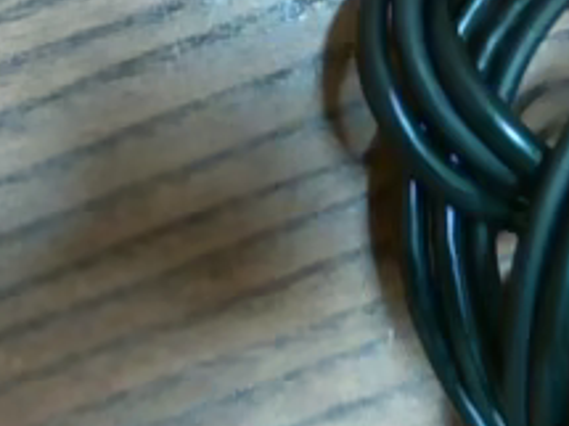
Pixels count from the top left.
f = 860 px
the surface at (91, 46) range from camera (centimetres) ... 12.9
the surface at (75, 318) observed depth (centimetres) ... 13.2
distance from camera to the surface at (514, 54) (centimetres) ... 11.3
